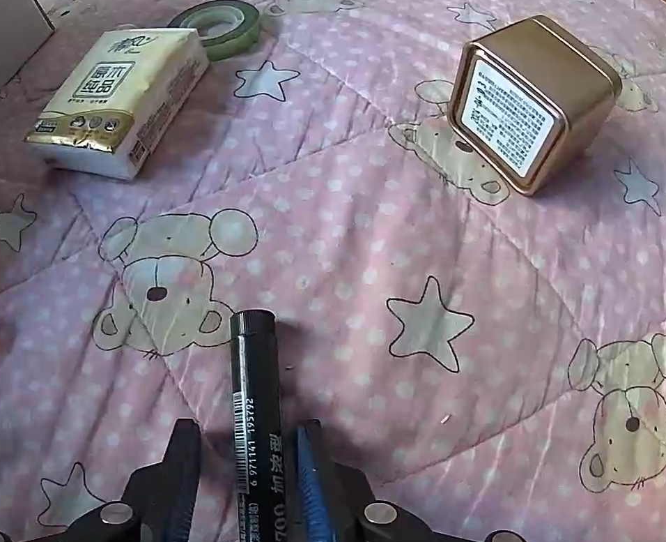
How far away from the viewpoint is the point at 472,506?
0.361 ft

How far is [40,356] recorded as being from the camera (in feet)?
0.413

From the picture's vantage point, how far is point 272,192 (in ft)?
0.499

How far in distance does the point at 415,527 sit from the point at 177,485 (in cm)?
5.2

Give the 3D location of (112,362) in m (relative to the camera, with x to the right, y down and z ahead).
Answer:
(-0.072, 0.030, 0.126)

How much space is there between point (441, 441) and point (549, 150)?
101 millimetres

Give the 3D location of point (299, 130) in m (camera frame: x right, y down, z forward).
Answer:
(-0.012, -0.056, 0.164)

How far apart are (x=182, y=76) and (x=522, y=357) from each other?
6.66 inches

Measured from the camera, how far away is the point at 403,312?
134 mm

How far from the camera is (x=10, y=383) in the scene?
121 millimetres

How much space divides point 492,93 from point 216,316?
4.87 inches

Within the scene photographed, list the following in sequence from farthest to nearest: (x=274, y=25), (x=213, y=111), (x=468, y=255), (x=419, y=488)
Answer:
1. (x=274, y=25)
2. (x=213, y=111)
3. (x=468, y=255)
4. (x=419, y=488)

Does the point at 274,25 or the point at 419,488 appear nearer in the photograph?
the point at 419,488

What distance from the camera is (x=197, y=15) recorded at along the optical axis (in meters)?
0.193

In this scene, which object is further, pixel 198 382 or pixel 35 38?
pixel 35 38

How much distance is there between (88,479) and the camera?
0.109 m

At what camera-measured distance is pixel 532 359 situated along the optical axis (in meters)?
0.129
